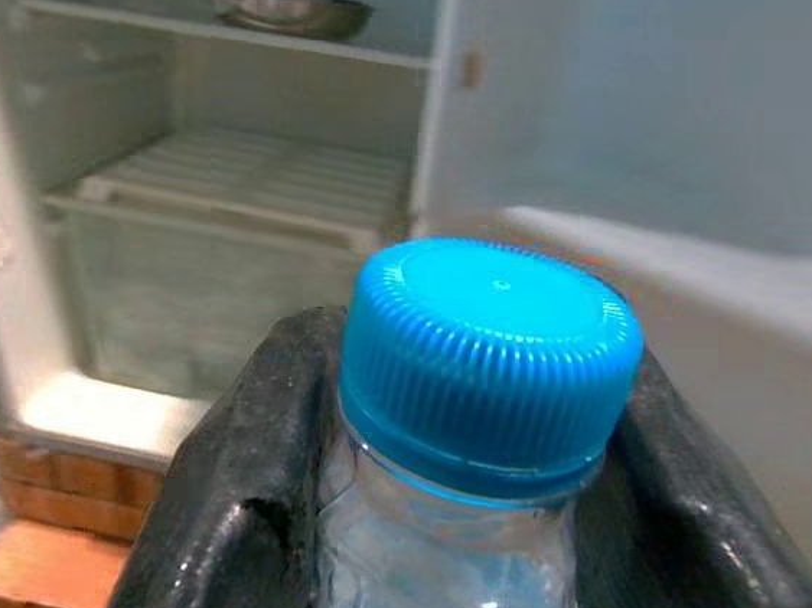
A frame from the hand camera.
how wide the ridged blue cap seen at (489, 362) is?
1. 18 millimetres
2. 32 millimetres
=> 2
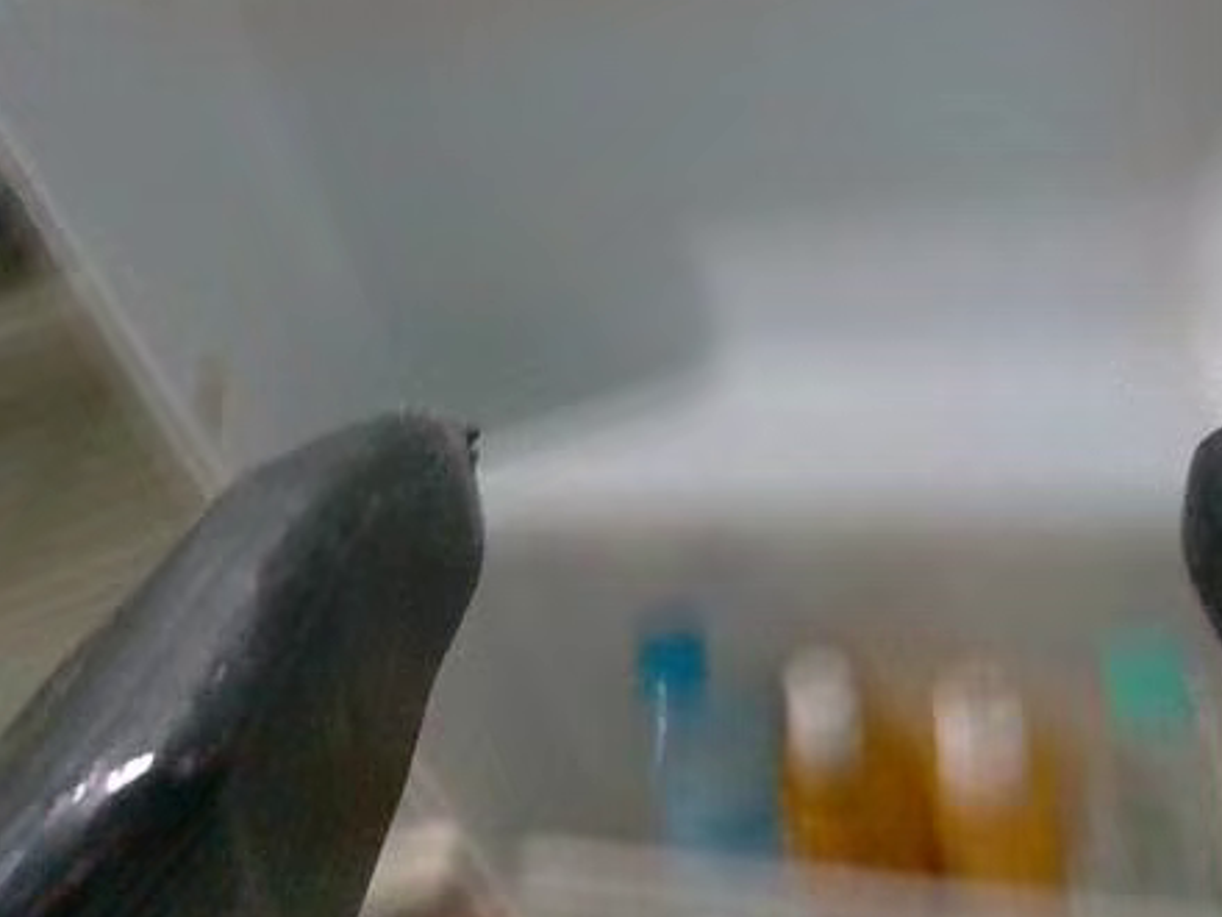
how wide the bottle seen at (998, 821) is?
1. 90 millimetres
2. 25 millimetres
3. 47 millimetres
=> 3
